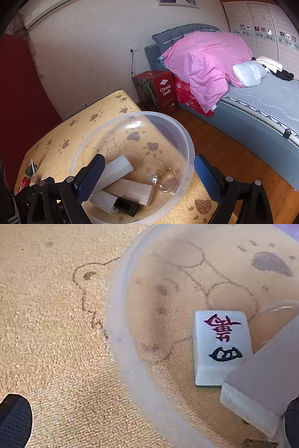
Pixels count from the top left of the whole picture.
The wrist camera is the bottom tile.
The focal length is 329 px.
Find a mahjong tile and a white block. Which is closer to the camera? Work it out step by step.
Mahjong tile: at (221, 345), depth ≈ 16.1 cm
White block: at (289, 365), depth ≈ 13.8 cm
Compare the depths: 13.8 < 16.1
Closer to the camera: white block
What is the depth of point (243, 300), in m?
0.212
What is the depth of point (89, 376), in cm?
16.9
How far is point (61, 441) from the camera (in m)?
0.142
